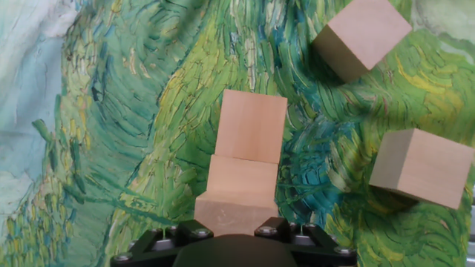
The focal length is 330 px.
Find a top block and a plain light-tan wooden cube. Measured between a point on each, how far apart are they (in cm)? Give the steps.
Top block: at (253, 111), depth: about 29.9 cm
Plain light-tan wooden cube: at (423, 164), depth: about 30.3 cm
Gap in the image plane: about 16.0 cm
Depth gap = 30.3 - 29.9 = 0.4 cm
Total distance = sqrt(gap in the image plane^2 + depth gap^2) = sqrt(16.0^2 + 0.4^2) = 16.0 cm
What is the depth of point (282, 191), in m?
0.350
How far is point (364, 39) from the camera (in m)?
0.305
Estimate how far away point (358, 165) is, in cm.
35.3
